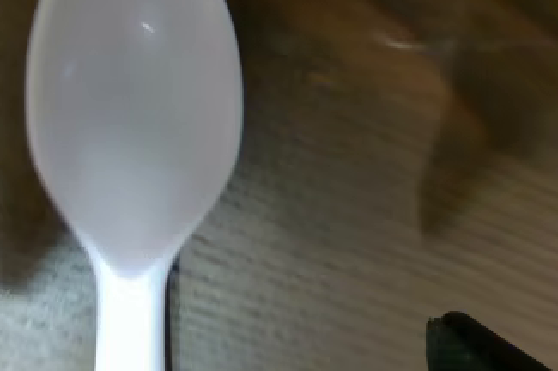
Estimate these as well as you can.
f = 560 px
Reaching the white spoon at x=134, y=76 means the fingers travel 1.3 centimetres to the left, 4.4 centimetres up and 0.9 centimetres forward.
